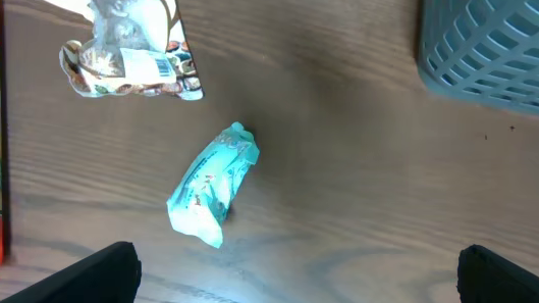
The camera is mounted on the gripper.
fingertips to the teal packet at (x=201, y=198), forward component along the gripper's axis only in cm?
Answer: 17.1 cm.
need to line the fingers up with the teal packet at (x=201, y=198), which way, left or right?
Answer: Left.
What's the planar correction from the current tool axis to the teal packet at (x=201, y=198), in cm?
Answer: 8.5 cm to the left; 9.9 cm down.
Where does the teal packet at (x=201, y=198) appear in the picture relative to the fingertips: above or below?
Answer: Above.
